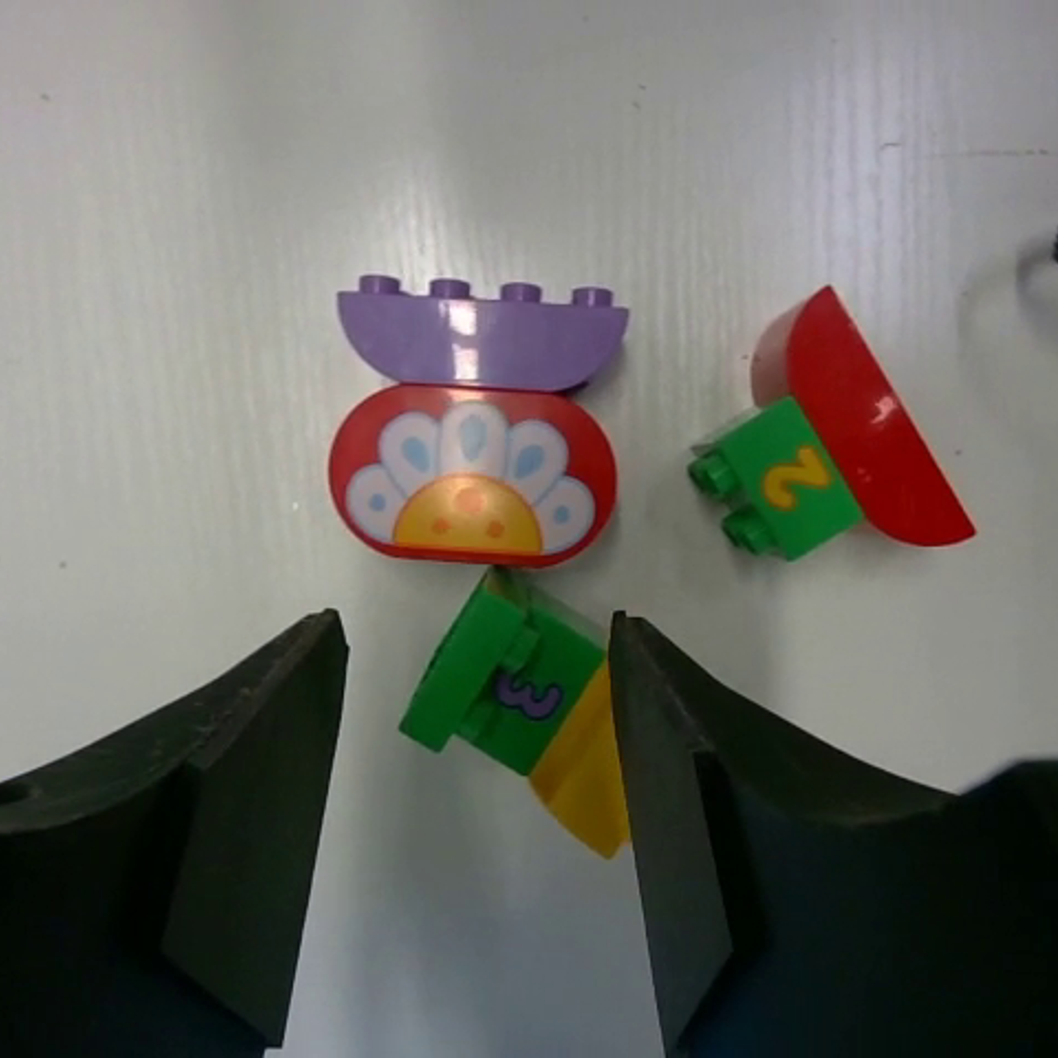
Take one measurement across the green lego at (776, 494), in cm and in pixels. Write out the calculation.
True size ≈ 3.2 cm
Edge pixels: (734, 424), (809, 549)
Apparent size = √((809 - 734)² + (549 - 424)²) = 146 px
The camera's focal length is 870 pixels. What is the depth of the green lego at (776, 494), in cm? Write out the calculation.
Depth = focal length · true size / apparent size = 870 · 3.2 / 146 = 19.1 cm
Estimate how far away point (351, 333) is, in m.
0.188
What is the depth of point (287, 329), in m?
0.218
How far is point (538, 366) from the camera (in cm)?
18.7
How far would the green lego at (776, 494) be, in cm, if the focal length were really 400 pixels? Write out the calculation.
Depth = focal length · true size / apparent size = 400 · 3.2 / 146 = 8.8 cm
